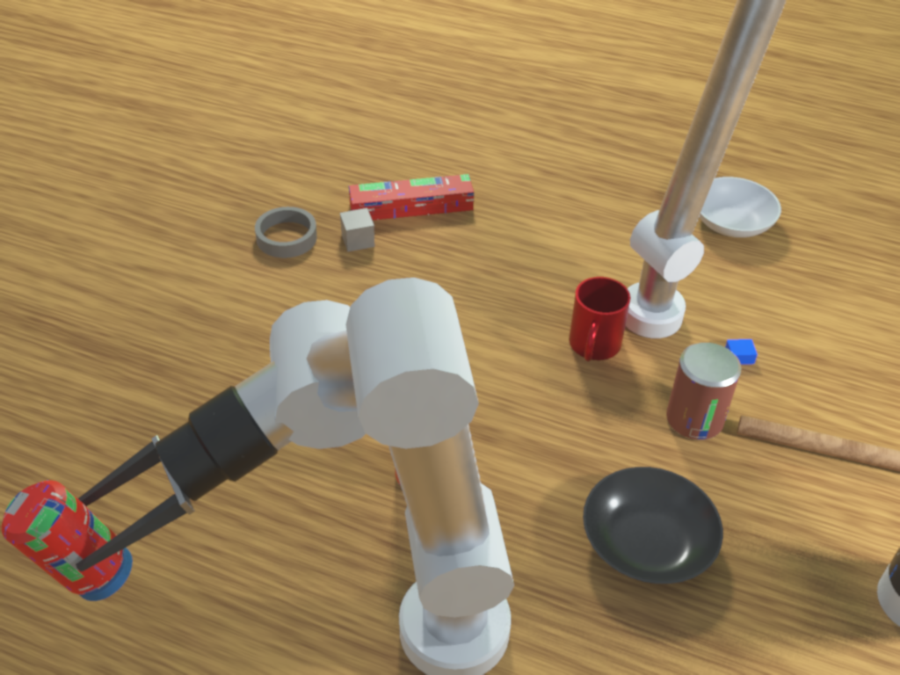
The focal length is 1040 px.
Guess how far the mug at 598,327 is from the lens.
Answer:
approximately 1.37m
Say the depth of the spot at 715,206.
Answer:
approximately 1.65m
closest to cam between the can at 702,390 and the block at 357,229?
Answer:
the can
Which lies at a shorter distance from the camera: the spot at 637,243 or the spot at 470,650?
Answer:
the spot at 470,650
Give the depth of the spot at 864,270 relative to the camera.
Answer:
approximately 1.56m
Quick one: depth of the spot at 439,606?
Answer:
approximately 0.99m
